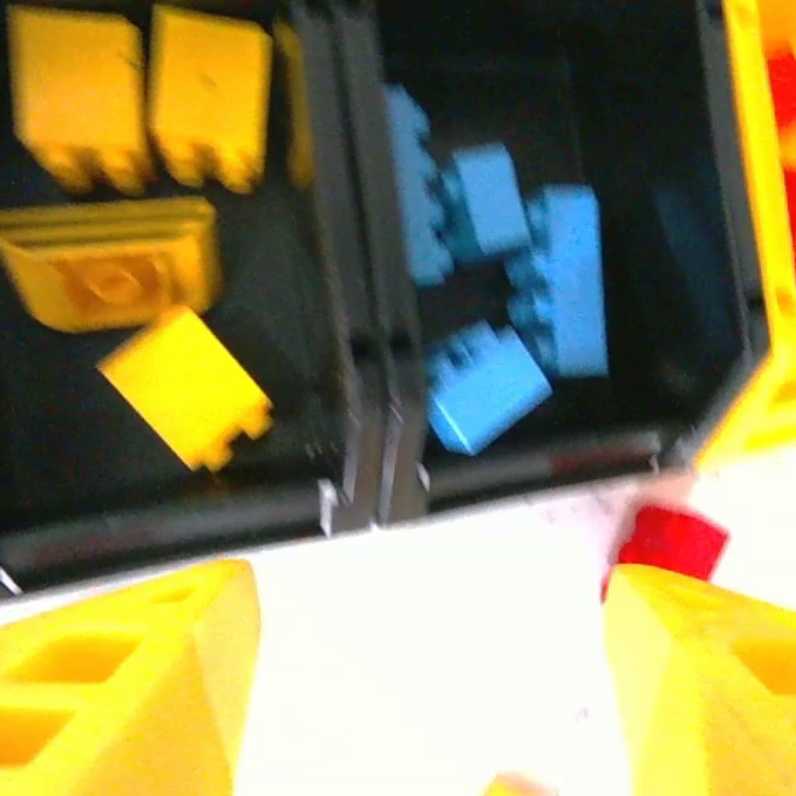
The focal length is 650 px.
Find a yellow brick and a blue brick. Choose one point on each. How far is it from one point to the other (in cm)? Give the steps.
Yellow brick: pixel (173, 372), depth: about 19.4 cm
Blue brick: pixel (486, 380), depth: about 18.5 cm
Offset across the image: about 9.3 cm
Depth offset = 19.4 - 18.5 = 0.9 cm
Straight-line distance = sqrt(offset across the image^2 + depth offset^2) = sqrt(9.3^2 + 0.9^2) = 9.3 cm
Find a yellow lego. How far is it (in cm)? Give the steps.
Location: (209, 65)
Opposite edges: (150, 95), (268, 102)
Size in the image = sqrt((268 - 150)^2 + (102 - 95)^2) = 118 px
Physical size: about 3.5 cm
Distance = focal length * physical size / size in the image = 650 * 3.5 / 118 = 19.3 cm
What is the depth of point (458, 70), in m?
0.252
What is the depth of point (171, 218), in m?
0.200
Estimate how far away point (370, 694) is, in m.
0.241
